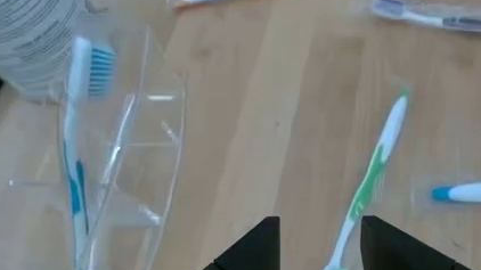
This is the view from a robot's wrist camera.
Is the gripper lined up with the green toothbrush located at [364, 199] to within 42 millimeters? nope
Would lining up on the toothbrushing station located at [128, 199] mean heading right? nope
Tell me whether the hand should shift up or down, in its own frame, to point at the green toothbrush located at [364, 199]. down
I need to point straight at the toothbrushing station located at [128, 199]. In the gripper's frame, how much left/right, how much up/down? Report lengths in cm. 13.5 centimeters to the left, 7.2 centimeters down
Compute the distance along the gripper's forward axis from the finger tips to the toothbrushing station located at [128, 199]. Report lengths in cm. around 16.9 centimeters
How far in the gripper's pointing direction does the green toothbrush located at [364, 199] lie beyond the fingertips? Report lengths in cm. around 14.8 centimeters
